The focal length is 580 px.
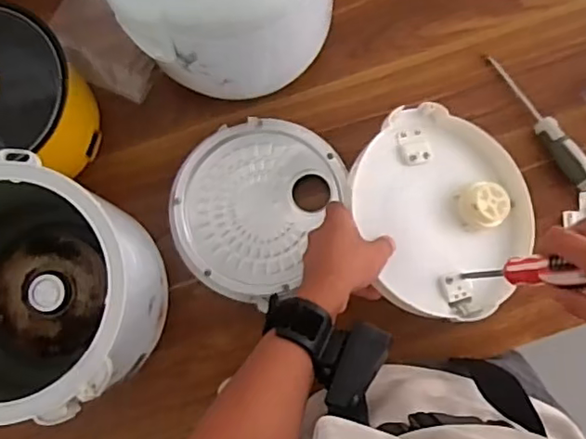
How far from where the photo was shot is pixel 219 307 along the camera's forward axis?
63.6 centimetres

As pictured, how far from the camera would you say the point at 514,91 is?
0.660 metres

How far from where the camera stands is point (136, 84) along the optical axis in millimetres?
671

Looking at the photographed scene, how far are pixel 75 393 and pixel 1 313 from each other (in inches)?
6.84

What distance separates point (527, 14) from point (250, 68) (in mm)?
328

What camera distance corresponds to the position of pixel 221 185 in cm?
63.3

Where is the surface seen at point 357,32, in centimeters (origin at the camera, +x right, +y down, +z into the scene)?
(7.1, -20.7, 65.8)

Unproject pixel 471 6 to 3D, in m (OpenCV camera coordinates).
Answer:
(0.204, -0.243, 0.677)

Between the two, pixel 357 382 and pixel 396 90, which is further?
pixel 396 90

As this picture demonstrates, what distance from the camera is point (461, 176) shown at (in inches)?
24.18

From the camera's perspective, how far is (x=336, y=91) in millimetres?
658

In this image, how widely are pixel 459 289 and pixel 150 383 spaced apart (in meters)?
0.332

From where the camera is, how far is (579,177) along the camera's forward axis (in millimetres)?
623

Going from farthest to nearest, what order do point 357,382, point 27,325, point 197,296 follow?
1. point 197,296
2. point 27,325
3. point 357,382

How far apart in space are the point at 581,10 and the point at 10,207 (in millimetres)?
654

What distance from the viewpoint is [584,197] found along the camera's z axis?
0.639 metres

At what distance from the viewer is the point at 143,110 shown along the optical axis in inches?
26.15

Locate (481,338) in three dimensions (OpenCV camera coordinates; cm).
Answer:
(20.1, 12.7, 61.9)

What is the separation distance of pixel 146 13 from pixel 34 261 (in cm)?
25.5

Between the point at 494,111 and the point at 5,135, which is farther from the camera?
the point at 494,111

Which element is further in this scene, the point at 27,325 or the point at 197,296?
the point at 197,296

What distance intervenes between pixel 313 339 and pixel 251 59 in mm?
297

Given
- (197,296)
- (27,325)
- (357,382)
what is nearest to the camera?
(357,382)
